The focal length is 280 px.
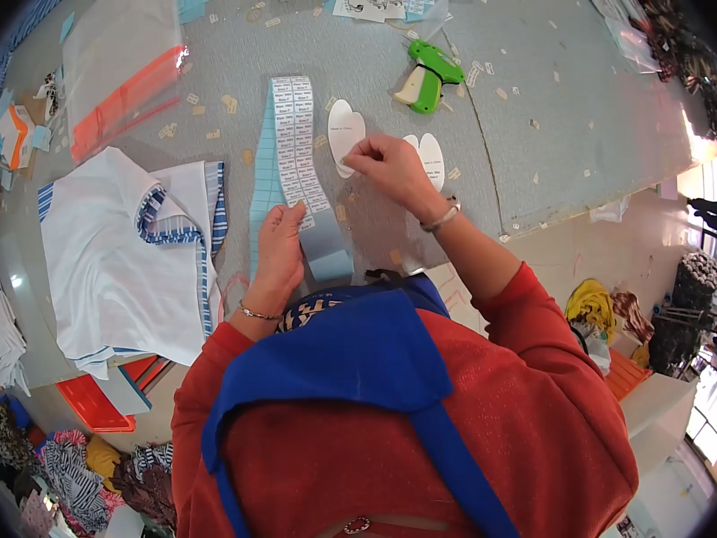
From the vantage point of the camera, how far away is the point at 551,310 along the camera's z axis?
266 mm

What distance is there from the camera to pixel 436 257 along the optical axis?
1.489 feet

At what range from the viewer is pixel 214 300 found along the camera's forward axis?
0.428 metres

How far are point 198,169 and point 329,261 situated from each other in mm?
247

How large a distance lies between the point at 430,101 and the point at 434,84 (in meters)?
0.030

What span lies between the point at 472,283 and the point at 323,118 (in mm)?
316

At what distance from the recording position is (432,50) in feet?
1.054

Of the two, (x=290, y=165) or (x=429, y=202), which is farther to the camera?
(x=290, y=165)

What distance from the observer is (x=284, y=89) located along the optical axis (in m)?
0.307

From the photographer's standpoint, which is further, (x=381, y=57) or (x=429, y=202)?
(x=381, y=57)

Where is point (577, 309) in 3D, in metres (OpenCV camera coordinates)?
(1.499, 0.267, 1.431)

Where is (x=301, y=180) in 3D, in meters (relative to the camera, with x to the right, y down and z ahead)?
(-0.082, -0.129, 0.382)

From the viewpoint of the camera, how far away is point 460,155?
0.401 meters

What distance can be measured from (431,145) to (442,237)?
17.3cm

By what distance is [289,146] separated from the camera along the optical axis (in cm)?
35.6

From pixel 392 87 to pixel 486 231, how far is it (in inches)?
11.42

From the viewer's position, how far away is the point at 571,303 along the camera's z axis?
4.623ft

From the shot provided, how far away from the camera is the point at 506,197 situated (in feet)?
1.411

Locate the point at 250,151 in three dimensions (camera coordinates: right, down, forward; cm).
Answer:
(-16.4, -17.9, 37.1)

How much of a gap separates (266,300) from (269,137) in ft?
0.793
